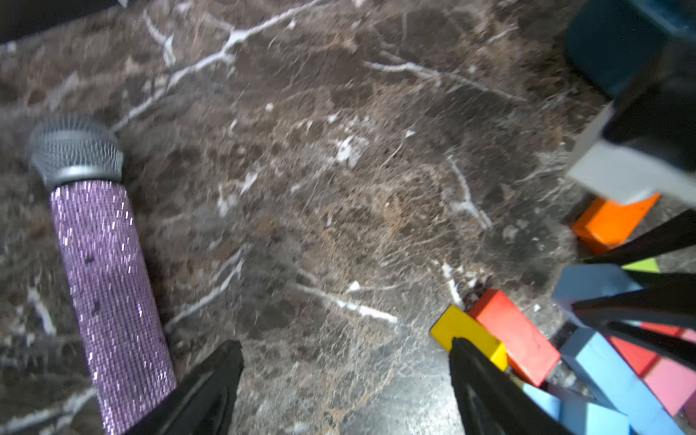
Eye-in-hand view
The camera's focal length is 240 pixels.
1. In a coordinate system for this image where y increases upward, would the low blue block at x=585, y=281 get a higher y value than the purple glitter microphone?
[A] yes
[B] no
[B] no
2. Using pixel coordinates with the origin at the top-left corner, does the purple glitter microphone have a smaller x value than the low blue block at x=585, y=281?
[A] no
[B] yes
[B] yes
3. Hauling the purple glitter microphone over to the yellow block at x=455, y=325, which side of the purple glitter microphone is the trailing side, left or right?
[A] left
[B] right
[A] left
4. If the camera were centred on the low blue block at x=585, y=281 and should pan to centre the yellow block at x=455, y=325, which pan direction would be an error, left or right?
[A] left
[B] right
[B] right
